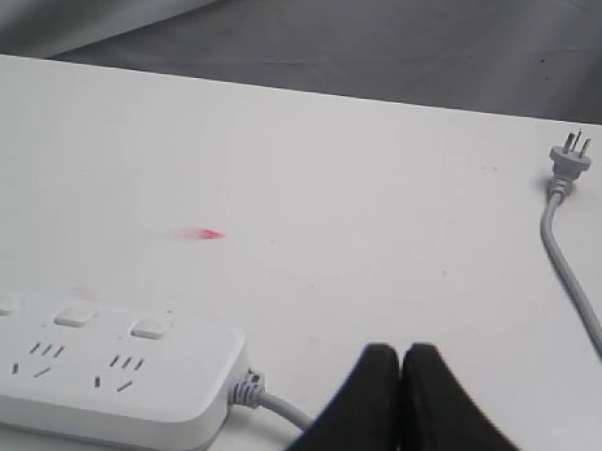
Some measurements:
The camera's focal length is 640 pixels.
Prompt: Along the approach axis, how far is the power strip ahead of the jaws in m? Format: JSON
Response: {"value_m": 0.165}

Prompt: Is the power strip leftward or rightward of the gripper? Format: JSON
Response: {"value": "left"}

